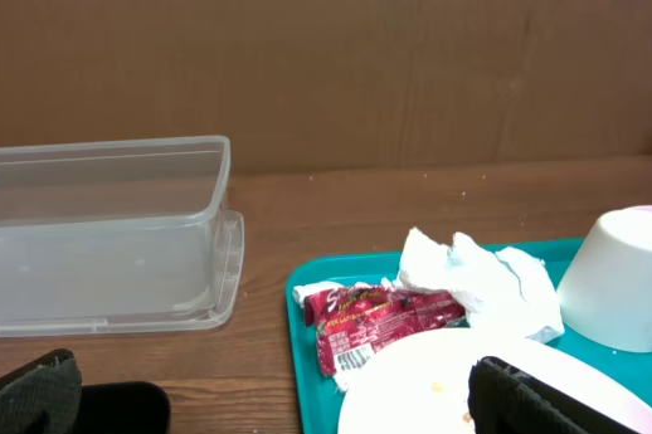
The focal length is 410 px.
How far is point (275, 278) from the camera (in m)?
0.397
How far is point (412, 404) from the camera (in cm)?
26.1
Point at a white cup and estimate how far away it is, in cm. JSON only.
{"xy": [618, 288], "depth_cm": 28.1}
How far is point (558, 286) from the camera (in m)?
0.361
